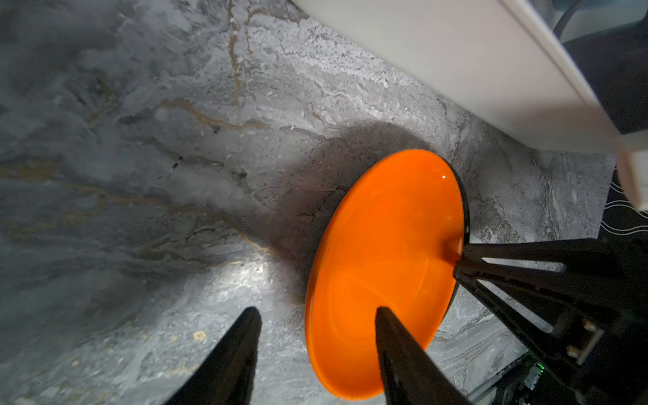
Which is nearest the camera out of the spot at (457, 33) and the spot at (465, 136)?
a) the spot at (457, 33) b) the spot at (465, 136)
a

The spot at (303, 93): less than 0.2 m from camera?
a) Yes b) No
a

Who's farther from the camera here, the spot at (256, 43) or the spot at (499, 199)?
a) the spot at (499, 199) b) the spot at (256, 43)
a

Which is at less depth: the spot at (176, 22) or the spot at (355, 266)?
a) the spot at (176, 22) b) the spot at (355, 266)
a

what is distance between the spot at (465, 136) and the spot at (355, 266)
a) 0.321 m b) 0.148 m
b

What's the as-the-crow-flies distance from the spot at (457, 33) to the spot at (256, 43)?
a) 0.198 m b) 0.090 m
b

